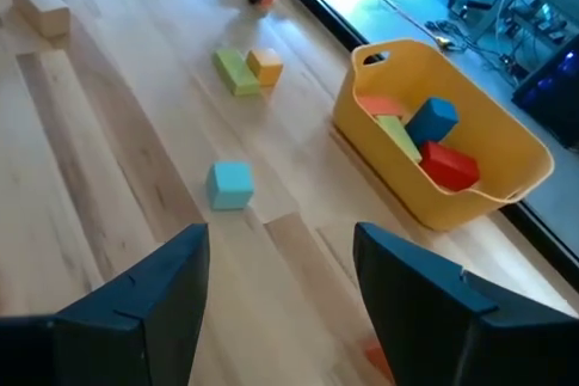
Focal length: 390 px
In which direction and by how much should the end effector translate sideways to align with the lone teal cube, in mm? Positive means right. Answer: -25
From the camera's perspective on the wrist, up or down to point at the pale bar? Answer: up
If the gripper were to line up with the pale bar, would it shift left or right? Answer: left
